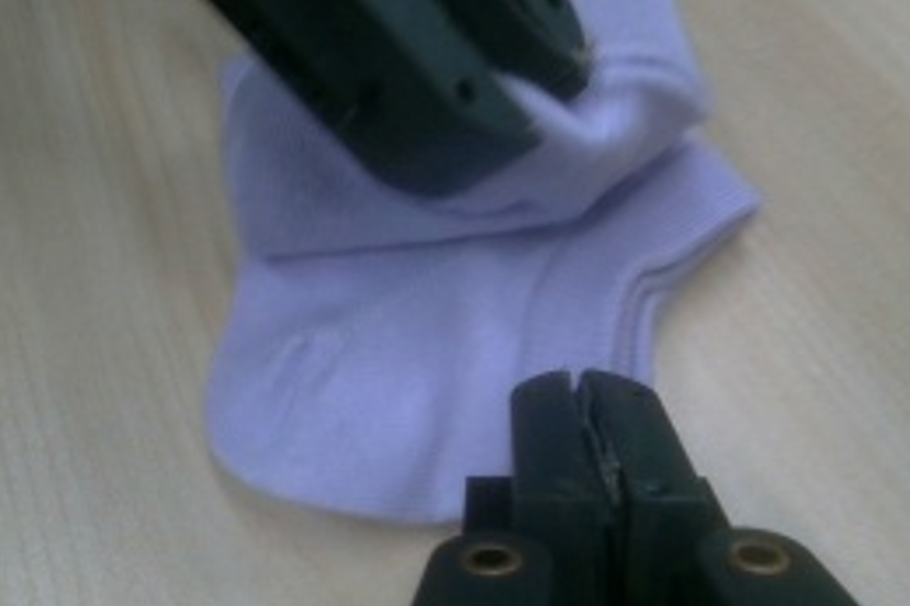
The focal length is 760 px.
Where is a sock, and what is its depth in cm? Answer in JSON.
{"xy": [411, 299], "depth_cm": 12.4}
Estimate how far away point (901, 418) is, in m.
0.13
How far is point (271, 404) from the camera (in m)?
0.12
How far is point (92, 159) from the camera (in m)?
0.16
